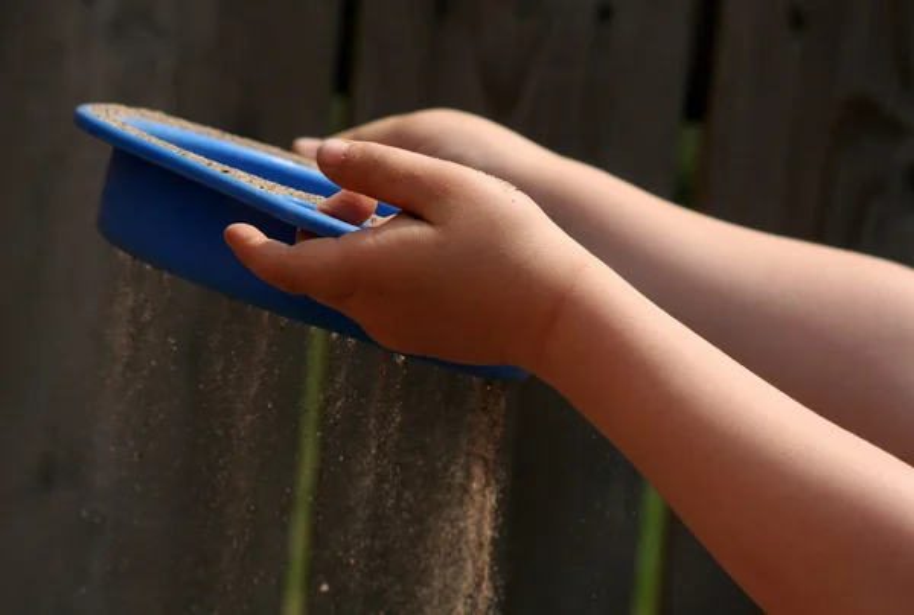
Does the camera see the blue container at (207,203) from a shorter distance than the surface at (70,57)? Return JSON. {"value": true}
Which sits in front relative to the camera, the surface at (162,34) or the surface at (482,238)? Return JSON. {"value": "surface at (482,238)"}
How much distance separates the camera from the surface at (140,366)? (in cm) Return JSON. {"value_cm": 57.8}
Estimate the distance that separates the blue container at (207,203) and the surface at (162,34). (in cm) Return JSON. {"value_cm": 21.1}
